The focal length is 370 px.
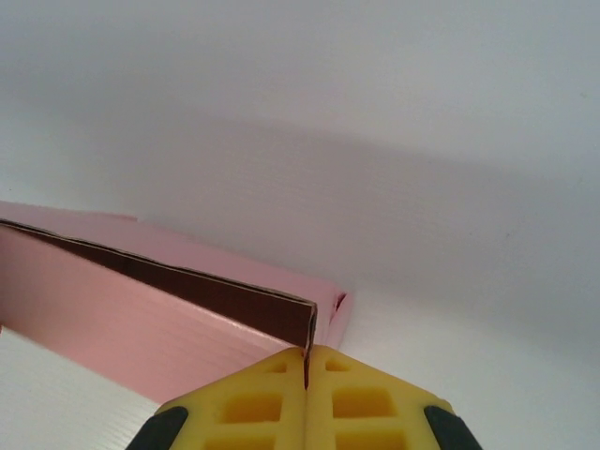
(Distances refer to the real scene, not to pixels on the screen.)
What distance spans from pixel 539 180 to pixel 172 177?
0.230 meters

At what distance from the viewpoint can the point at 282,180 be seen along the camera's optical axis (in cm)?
23.7

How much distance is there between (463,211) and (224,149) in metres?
0.157

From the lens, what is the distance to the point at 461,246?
0.209m

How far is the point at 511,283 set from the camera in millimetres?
200

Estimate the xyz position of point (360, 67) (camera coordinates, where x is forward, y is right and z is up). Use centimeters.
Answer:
(24.9, 4.0, 10.7)

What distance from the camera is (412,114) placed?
9.23 inches

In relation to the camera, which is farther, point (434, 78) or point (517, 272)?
point (434, 78)

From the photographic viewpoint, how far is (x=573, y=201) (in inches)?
8.09

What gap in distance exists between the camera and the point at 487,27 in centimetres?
24.1

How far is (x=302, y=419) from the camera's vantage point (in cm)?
6.1

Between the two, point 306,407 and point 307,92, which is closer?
point 306,407

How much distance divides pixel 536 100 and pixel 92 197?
299 mm

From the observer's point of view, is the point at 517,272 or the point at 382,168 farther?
the point at 382,168

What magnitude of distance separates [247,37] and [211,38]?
0.029 meters

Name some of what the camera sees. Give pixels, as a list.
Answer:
- pink box (141, 319)

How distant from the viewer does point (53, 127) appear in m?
0.277

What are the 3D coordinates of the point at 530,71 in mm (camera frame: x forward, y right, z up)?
(229, 144, 97)
